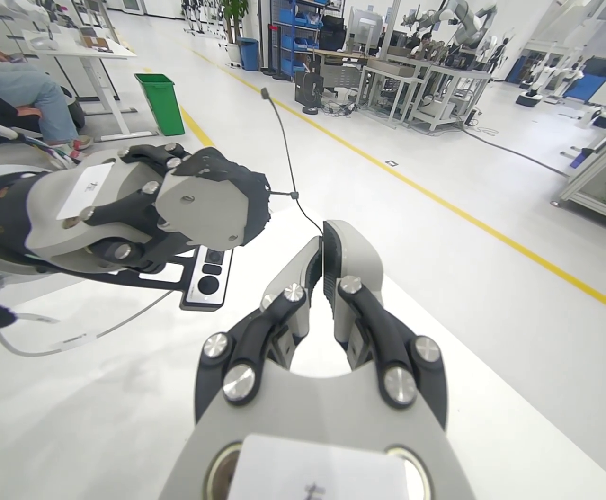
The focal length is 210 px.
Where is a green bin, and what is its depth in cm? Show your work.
Location: (158, 89)
Edges: (150, 108), (175, 96)
Span in pixels = √((175 - 150)² + (108 - 96)²) = 28 px
Real span ≈ 24.5 cm
Distance = focal length · real span / span in pixels = 210 · 24.5 / 28 = 183.8 cm
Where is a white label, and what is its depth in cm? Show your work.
Location: (274, 468)
Edges: (236, 467), (404, 467)
Span in pixels = 404 - 236 = 168 px
Real span ≈ 3.3 cm
Distance = focal length · real span / span in pixels = 210 · 3.3 / 168 = 4.1 cm
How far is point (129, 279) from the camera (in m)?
0.18
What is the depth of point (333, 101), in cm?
372.8
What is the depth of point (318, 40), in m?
3.78
